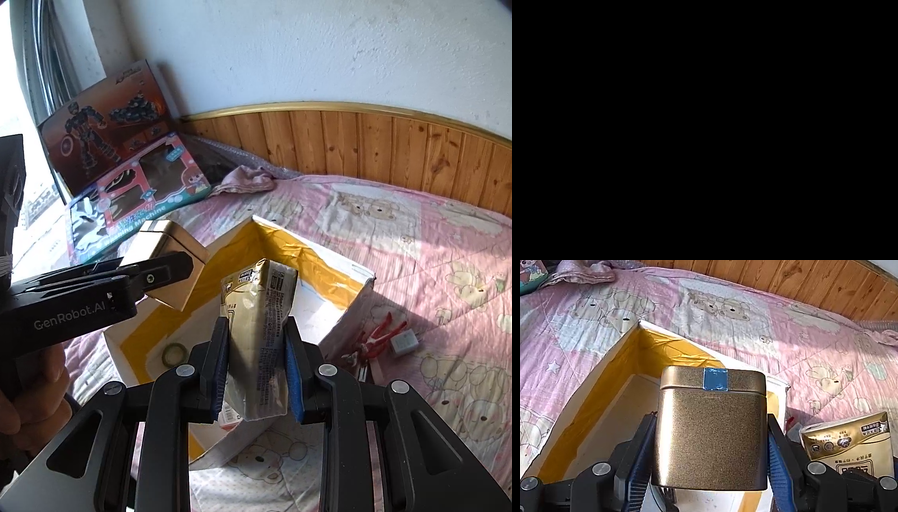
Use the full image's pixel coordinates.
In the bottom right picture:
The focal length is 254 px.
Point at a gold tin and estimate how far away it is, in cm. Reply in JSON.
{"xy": [711, 433], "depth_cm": 9.6}
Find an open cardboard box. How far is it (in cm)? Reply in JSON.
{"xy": [610, 372], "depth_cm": 30.8}
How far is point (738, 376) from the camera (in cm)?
10.6
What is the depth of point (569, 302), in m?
0.48
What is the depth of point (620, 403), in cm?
36.9
